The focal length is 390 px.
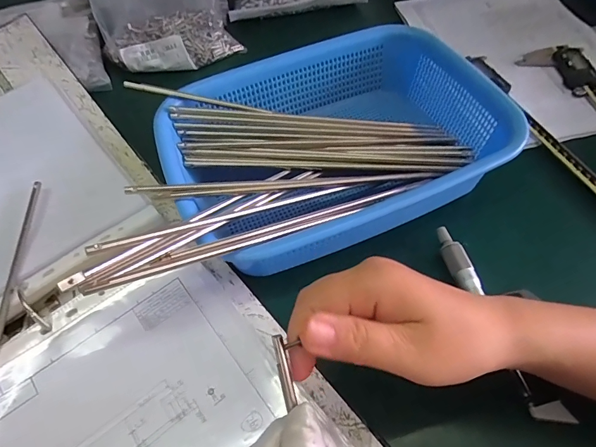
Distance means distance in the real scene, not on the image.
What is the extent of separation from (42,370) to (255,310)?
0.15m

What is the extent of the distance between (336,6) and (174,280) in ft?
1.46

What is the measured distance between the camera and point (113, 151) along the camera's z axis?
40.8cm

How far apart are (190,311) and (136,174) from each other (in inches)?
6.92

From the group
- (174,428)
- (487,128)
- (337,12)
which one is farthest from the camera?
(337,12)

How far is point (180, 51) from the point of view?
0.47 m

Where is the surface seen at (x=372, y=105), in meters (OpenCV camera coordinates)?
(0.087, -0.137, 0.455)

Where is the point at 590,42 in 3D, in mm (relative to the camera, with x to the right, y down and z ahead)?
(347, -215, 466)

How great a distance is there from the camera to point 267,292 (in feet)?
1.08

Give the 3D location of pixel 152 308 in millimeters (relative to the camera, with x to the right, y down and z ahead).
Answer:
(-111, 64, 300)

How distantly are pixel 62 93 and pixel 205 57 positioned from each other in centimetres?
17.0

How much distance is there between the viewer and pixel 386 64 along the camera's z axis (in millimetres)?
422

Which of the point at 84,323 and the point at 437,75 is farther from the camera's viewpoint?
the point at 437,75

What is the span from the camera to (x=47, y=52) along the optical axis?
0.45 m

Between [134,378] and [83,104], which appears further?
[83,104]

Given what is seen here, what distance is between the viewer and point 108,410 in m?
0.26

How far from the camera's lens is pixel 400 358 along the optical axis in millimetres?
181

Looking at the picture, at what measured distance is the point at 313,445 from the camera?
0.18m

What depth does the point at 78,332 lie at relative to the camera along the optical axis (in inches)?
11.53

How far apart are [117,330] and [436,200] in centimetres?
29.0

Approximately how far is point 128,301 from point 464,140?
1.099ft

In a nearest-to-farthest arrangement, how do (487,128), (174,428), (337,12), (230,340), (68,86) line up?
1. (174,428)
2. (230,340)
3. (487,128)
4. (68,86)
5. (337,12)
